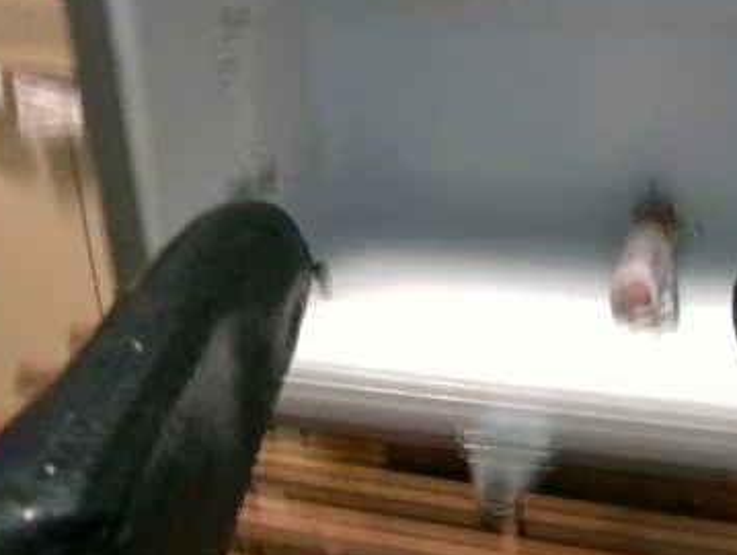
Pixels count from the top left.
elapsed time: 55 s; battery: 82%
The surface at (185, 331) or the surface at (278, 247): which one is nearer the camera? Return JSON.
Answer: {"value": "surface at (185, 331)"}
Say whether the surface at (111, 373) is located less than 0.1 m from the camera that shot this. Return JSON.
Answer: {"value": true}
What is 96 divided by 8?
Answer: 96 divided by 8 is 12.
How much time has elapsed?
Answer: 55 seconds have elapsed.
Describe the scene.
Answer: A blurry view looks into a pale grey bin or tray with a brightly lit white area. A small whitish object with a dark reddish end is inside, and a black gripper finger reaches in from the left. Brown wooden slats show below the bin.
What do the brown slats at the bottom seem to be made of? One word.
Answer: Wood
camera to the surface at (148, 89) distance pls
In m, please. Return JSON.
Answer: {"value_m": 0.406}
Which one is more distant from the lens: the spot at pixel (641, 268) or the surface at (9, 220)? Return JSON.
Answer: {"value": "surface at (9, 220)"}
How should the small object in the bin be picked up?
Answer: Grip it gently around its middle, keeping clear of the bin's wall.
